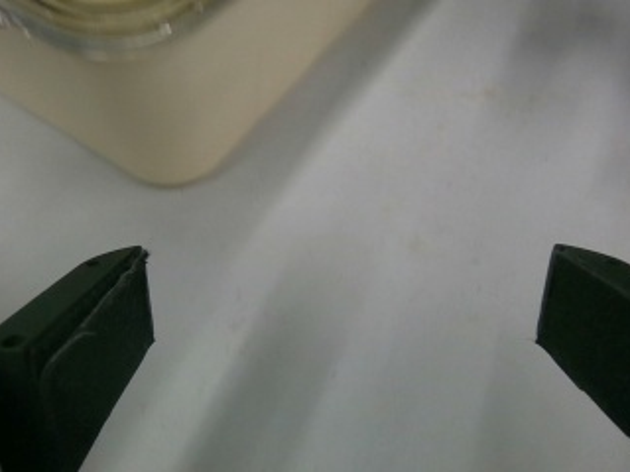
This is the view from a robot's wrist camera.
Question: How far is the spot at pixel (x=172, y=431) located from the spot at pixel (x=609, y=382)?
A. 0.125 m
B. 0.074 m
Answer: A

Question: what's the real distance the spot at pixel (x=227, y=445) to the spot at pixel (x=315, y=290)
A. 0.063 m
B. 0.109 m
Answer: A

Question: Which is more close to camera, the spot at pixel (x=443, y=449) or the spot at pixel (x=315, y=290)?
A. the spot at pixel (x=315, y=290)
B. the spot at pixel (x=443, y=449)
Answer: B

Question: If you measured straight from the spot at pixel (x=447, y=258) to the spot at pixel (x=443, y=449) with a ruler, what would you get?
A. 0.074 m
B. 0.136 m
Answer: A

